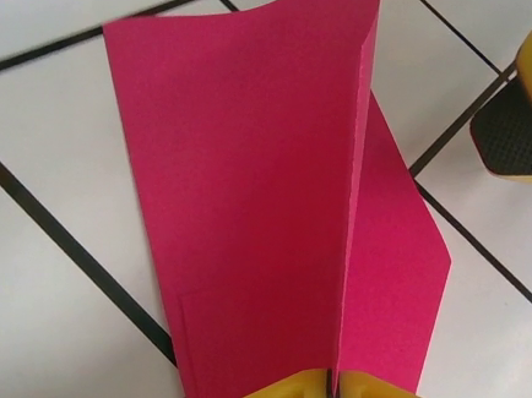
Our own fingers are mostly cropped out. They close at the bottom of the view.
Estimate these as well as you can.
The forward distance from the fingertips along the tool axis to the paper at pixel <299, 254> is 51 mm.
